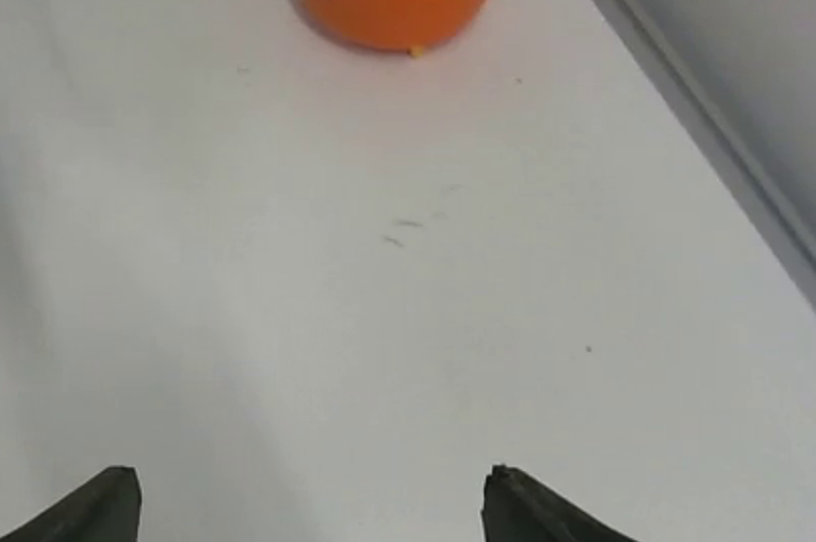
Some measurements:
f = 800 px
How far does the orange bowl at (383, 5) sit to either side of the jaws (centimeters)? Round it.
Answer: About 4 cm to the right.
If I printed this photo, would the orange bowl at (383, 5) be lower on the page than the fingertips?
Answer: No.
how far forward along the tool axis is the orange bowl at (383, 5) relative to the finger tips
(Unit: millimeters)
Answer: Around 430 mm to go.
